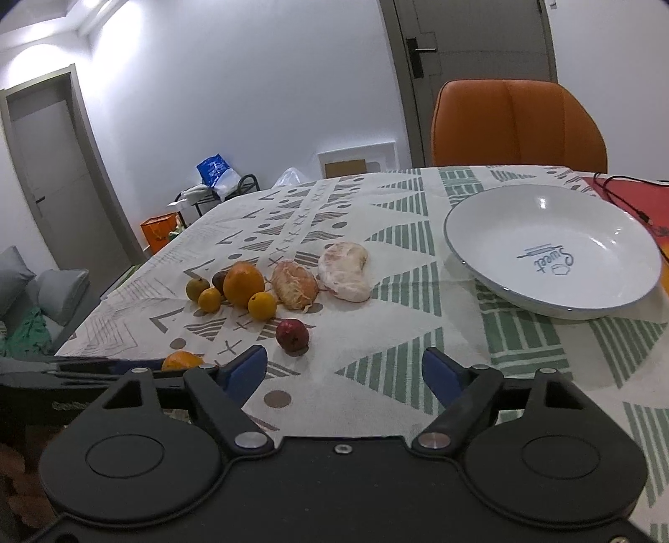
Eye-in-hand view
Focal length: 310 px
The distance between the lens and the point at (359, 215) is thirty-eight centimetres.
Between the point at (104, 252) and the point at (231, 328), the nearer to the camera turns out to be the point at (231, 328).
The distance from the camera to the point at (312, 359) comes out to twenty-two centimetres.
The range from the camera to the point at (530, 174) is forty-one centimetres.
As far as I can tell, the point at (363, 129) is one hundred sixty-one centimetres from the camera.
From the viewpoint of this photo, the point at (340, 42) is one hundred thirty-three centimetres away.
